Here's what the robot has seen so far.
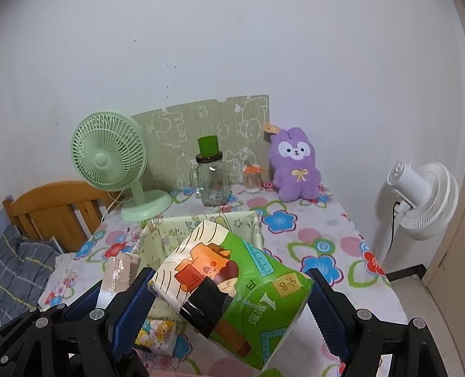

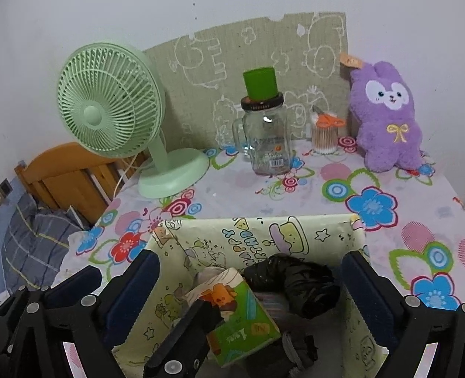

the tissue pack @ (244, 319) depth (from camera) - 15.3cm
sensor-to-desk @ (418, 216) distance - 24.7cm
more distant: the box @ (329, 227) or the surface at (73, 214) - the surface at (73, 214)
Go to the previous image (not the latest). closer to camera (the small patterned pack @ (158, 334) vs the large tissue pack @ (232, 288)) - the large tissue pack
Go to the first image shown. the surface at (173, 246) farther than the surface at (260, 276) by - 28.6cm
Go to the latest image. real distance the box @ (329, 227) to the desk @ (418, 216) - 19.7cm
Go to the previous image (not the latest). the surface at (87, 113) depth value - 59.8cm
